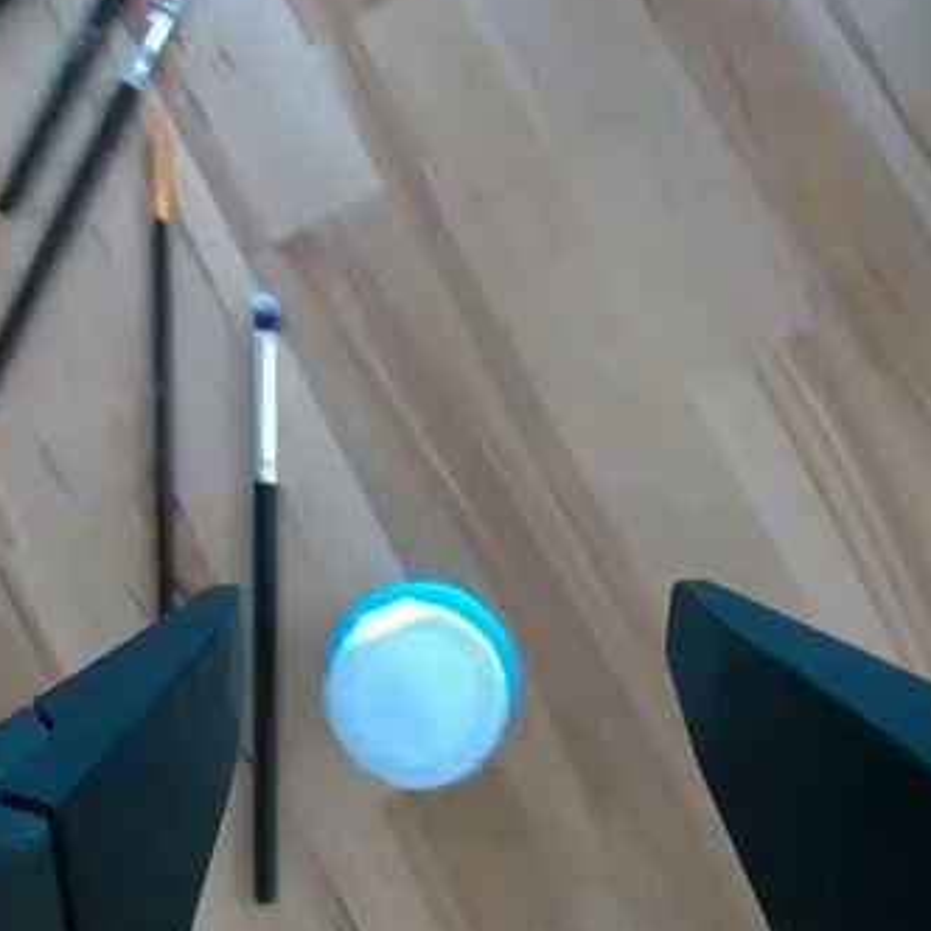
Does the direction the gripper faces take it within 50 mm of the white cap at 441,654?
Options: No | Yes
Yes
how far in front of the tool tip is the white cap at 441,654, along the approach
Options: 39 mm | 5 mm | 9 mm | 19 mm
39 mm
